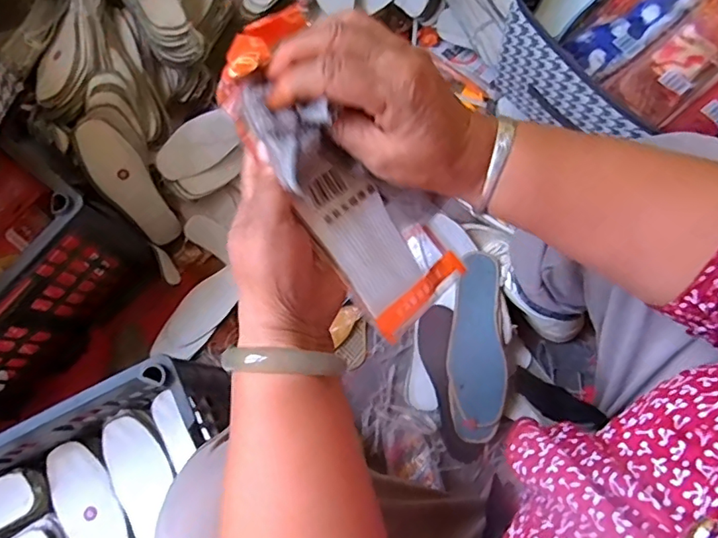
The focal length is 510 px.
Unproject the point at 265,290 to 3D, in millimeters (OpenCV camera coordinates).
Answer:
(-52, 12, 285)

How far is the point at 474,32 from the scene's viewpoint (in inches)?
30.89

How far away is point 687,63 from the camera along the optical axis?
0.61 m

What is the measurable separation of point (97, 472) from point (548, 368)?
644 mm

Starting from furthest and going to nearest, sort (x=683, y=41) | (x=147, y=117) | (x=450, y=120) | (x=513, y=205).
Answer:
(x=147, y=117) > (x=683, y=41) > (x=513, y=205) > (x=450, y=120)

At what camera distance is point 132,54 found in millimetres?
766

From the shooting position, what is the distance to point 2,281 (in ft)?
1.96

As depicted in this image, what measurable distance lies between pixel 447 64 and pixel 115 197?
1.813 ft

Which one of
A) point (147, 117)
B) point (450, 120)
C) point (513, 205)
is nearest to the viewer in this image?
point (450, 120)

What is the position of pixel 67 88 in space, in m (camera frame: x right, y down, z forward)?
(-0.404, -0.250, 0.710)

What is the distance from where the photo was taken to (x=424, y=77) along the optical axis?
0.879 feet

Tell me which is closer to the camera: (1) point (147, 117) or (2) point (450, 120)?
(2) point (450, 120)

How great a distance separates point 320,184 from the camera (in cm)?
32.1

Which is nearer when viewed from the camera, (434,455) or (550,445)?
(550,445)

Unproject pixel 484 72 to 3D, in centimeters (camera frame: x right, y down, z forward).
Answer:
(20.3, -31.7, 82.5)

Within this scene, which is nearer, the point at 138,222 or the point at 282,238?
the point at 282,238

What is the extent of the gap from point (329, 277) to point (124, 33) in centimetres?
66.4

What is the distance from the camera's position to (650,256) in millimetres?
307

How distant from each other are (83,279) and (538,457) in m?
0.68

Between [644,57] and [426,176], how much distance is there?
50.6 centimetres

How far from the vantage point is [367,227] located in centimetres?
33.3

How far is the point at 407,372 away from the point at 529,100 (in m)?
0.44

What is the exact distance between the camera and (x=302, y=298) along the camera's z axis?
29.6 centimetres
